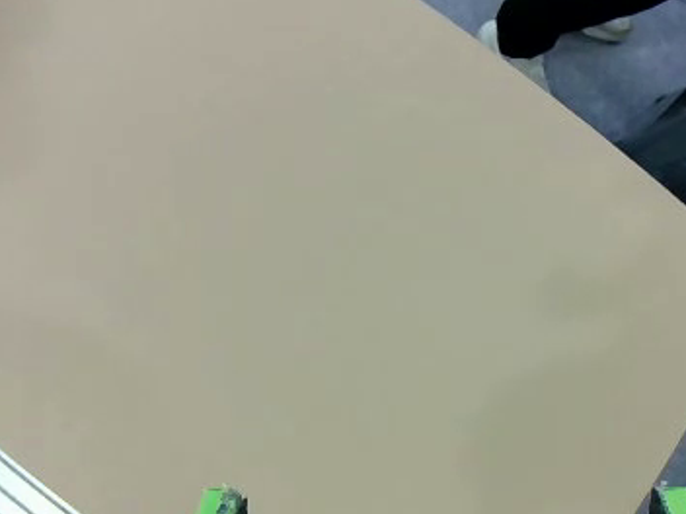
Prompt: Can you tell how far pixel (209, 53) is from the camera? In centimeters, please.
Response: Close to 67.0 cm.

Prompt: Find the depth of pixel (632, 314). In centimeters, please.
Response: Somewhere near 66.3 cm.

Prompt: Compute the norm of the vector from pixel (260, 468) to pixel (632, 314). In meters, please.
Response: About 0.393 m.

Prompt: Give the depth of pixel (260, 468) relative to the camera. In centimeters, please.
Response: Depth: 61.8 cm.

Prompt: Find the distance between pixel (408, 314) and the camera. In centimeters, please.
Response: Looks like 64.7 cm.

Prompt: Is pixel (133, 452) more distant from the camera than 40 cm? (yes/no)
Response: yes

